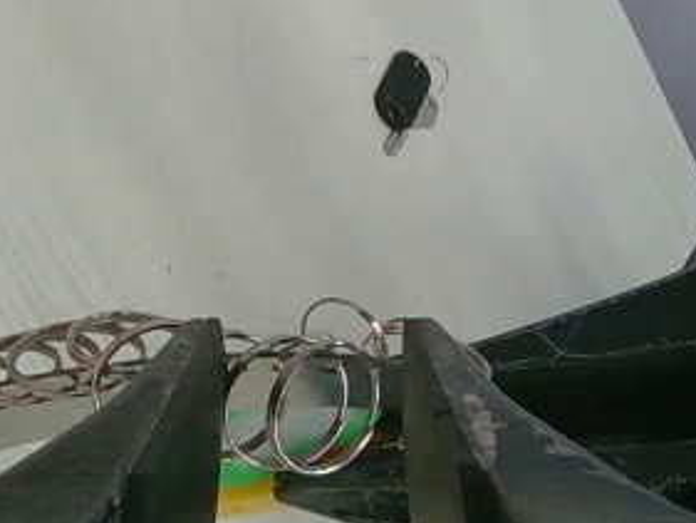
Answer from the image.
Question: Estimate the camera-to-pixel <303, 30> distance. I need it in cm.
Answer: 40

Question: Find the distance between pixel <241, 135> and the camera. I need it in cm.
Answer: 35

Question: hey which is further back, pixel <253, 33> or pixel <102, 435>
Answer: pixel <253, 33>

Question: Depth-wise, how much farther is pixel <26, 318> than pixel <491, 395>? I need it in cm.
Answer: 16

